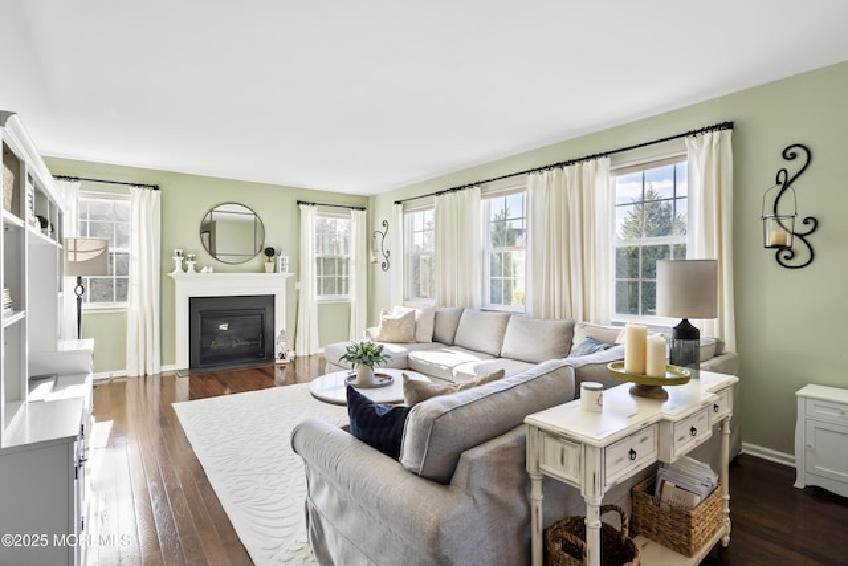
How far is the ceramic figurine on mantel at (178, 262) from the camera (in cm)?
556.6
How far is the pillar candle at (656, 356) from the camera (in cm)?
189.5
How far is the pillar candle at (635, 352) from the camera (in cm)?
194.8
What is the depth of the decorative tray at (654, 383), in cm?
190.2
